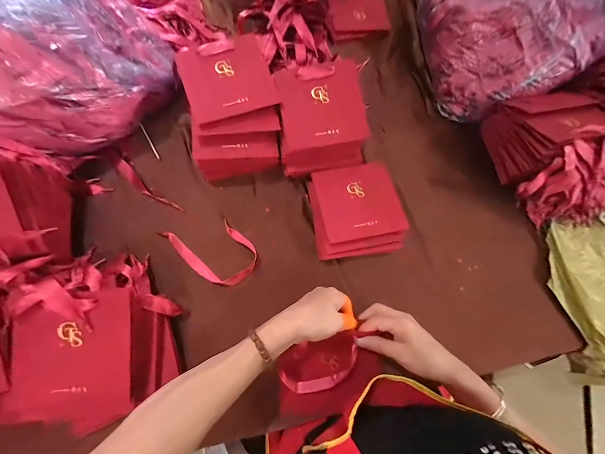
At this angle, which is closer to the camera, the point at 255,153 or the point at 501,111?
the point at 255,153

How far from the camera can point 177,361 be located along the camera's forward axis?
1.225 ft

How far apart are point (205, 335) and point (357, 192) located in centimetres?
34.5

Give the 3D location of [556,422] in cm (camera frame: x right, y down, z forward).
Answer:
(55.7, 42.8, 56.6)

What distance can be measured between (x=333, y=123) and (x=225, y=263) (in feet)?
1.03

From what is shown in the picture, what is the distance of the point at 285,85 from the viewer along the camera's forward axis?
0.43 metres

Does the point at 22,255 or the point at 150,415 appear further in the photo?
the point at 22,255

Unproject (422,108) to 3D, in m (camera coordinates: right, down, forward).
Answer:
(0.264, -0.260, 0.568)

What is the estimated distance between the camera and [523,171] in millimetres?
472

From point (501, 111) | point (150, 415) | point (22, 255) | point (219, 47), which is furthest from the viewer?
point (501, 111)

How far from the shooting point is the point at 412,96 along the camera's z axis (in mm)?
572

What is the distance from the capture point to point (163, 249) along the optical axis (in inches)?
17.46

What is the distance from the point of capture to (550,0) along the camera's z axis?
0.43 metres

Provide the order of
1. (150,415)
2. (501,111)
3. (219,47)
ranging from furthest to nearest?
1. (501,111)
2. (219,47)
3. (150,415)

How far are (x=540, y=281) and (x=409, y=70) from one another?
50.1cm

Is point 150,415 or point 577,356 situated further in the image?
point 577,356

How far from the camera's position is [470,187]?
0.52 meters

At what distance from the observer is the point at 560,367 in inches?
21.26

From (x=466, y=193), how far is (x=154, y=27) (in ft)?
2.34

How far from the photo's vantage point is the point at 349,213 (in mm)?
444

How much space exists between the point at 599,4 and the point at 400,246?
49.4cm

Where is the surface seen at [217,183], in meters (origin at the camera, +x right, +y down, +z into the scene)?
(-0.158, -0.082, 0.481)

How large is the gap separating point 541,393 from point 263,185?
0.76 metres
